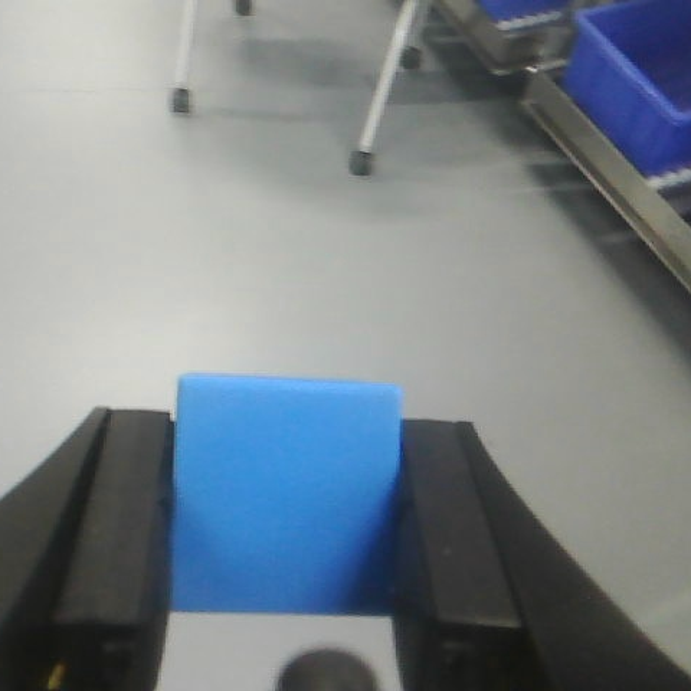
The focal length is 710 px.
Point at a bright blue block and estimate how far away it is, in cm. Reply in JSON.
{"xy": [287, 464], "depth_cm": 10.3}
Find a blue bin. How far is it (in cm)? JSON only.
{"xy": [655, 64], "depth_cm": 191.9}
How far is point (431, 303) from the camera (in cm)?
141.3
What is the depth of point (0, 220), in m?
1.453
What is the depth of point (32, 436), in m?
1.053
